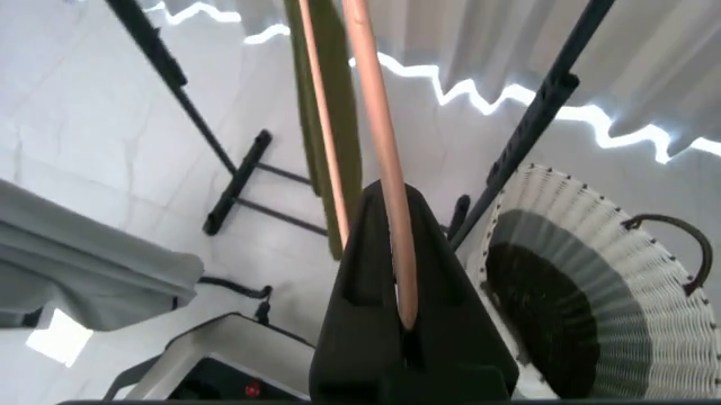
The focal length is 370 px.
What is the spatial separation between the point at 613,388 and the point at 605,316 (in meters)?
0.149

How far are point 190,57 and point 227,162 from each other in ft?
2.121

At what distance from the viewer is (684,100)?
1075mm

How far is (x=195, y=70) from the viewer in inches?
56.95

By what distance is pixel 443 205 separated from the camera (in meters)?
1.174

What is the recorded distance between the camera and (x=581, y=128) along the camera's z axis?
1.274 m

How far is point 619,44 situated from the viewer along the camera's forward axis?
1.027m

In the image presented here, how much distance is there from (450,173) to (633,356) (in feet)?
2.253

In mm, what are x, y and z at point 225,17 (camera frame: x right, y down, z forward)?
(-546, -782, 1526)

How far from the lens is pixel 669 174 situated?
3.936 ft

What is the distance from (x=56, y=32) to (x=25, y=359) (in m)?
1.349

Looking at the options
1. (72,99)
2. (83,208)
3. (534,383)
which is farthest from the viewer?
(72,99)

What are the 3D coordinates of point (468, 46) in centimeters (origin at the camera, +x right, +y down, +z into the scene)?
(35.8, -50.2, 116.4)

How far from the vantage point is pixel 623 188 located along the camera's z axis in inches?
46.75

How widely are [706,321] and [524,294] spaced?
0.402 metres

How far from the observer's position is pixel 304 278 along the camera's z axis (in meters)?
1.096

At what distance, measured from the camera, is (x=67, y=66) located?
1.479 m

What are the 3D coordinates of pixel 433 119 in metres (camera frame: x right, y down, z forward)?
(0.276, -0.301, 1.313)

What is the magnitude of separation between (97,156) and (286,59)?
2.554ft

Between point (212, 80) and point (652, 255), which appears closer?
point (652, 255)

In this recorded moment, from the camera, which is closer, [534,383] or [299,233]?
[534,383]

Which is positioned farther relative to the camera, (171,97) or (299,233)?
(171,97)

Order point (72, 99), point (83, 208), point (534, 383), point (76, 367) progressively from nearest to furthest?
point (534, 383)
point (76, 367)
point (83, 208)
point (72, 99)
